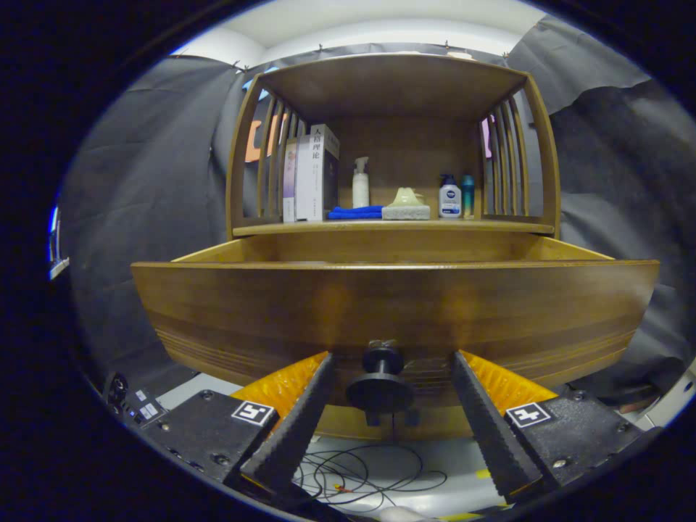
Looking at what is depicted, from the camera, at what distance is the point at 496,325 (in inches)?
4.89

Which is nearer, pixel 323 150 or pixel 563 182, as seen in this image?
pixel 323 150

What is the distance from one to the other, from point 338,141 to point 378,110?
6.15 inches

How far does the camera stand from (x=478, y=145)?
0.53 m

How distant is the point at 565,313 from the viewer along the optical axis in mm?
111

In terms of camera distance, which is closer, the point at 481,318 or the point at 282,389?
the point at 282,389

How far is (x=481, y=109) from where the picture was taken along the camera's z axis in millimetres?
425

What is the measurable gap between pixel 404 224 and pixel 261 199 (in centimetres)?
30.9

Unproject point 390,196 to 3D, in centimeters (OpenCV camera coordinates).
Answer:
(11.4, -21.3, 63.5)

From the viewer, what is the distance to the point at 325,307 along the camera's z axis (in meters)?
0.14

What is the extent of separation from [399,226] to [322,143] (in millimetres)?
334

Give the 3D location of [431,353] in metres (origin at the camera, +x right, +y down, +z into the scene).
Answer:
(0.053, 0.071, 0.137)

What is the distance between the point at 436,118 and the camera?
54.6 centimetres

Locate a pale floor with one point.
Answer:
[429, 457]

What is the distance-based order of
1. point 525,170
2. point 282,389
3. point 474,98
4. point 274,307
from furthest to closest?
point 474,98
point 525,170
point 274,307
point 282,389

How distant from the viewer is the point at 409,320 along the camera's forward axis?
0.13 meters

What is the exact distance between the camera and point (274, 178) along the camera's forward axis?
1.619 feet

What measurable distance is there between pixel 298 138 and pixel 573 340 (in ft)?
2.13
